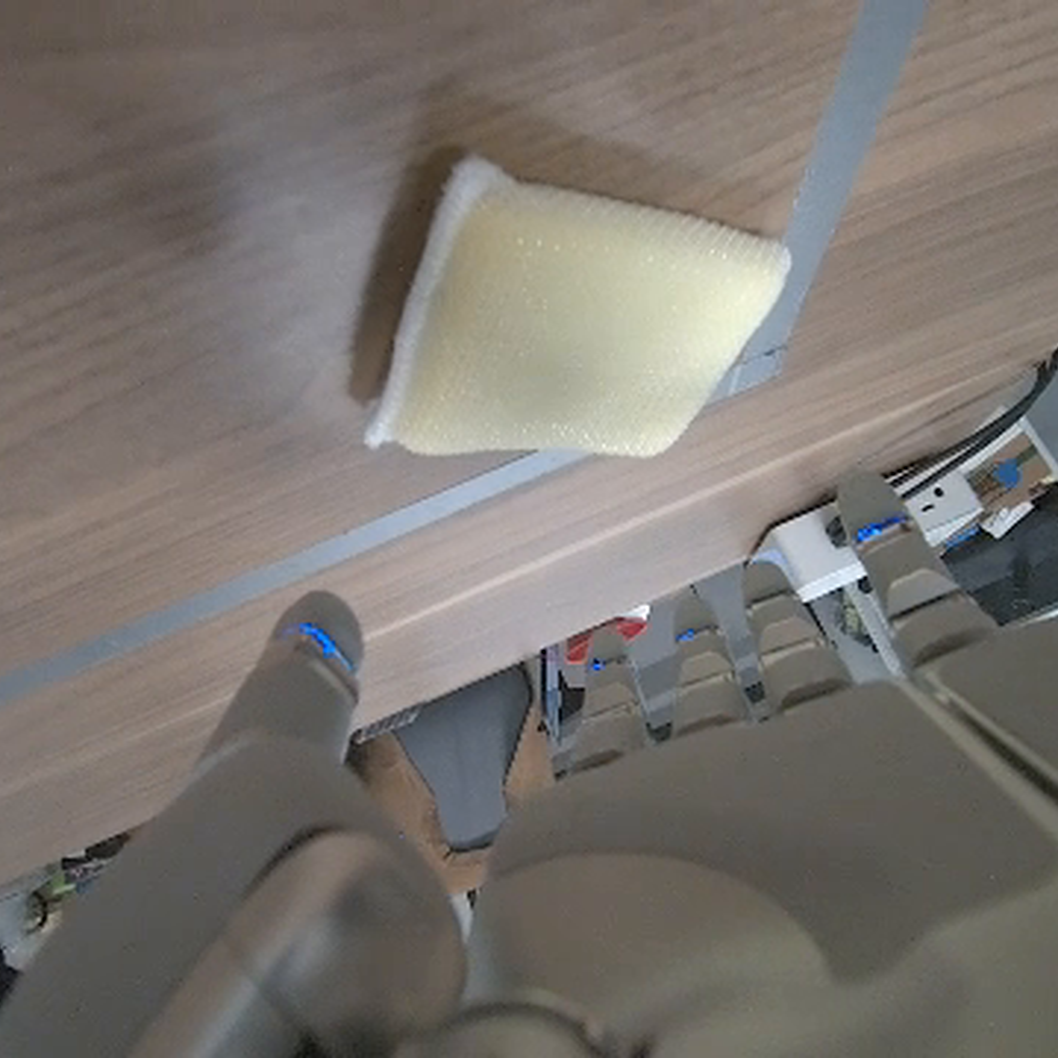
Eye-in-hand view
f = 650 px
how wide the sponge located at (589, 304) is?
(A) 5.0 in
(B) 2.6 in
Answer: (B) 2.6 in
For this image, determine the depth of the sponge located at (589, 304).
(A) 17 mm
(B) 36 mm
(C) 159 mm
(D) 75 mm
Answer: (C) 159 mm
